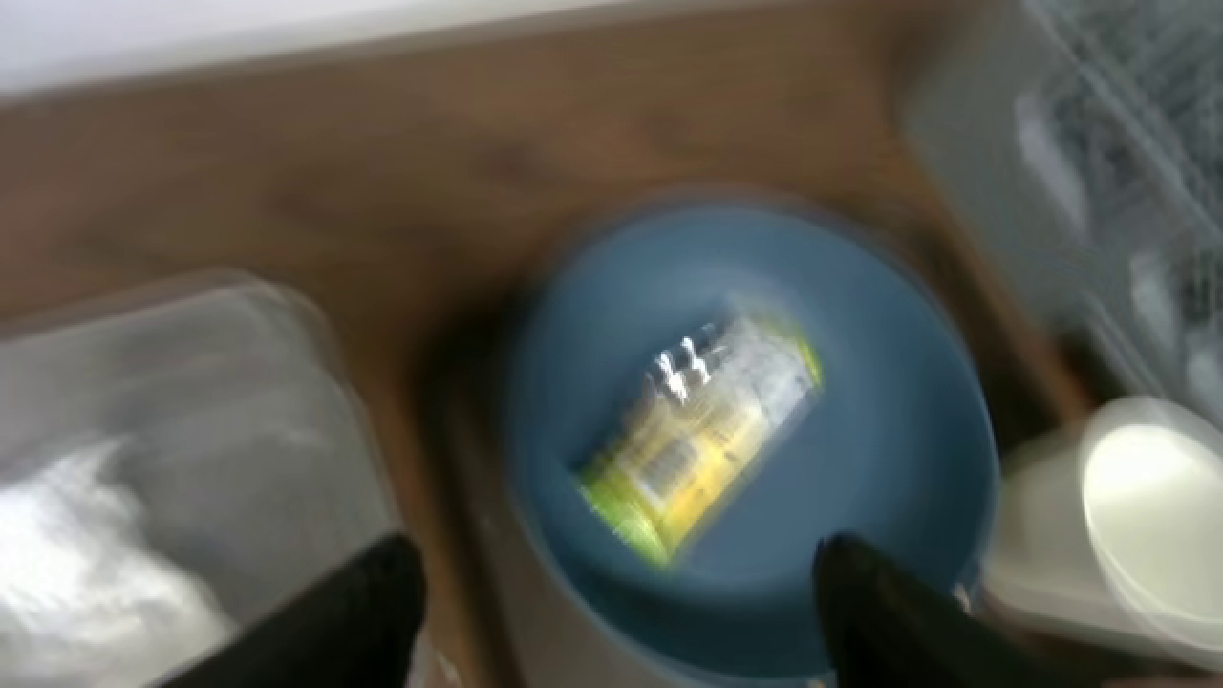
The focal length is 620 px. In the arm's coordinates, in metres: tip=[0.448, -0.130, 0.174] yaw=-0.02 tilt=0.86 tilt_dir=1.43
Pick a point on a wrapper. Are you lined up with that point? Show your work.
Wrapper: at (698, 440)
Going straight down, the gripper lands at: (556, 587)
Error right in the image ≈ 0.057 m
Error up in the image ≈ 0.058 m
Image right, in the arm's axes = (cos(yaw), sin(yaw)) = (cos(-0.02), sin(-0.02)) = (1.000, -0.020)
Image up, in the arm's axes = (-sin(yaw), cos(yaw)) = (0.020, 1.000)
Move = error right * image right + error up * image up = 0.057 * (1.000, -0.020) + 0.058 * (0.020, 1.000) = (0.058, 0.057) m
New position = tip + move = (0.448, -0.130) + (0.058, 0.057) = (0.506, -0.073) m
Length of the move = sqrt(0.058^2 + 0.057^2) = 0.081 m
Lined up (within 0.02 m)? 0.081 >= 0.02, so no
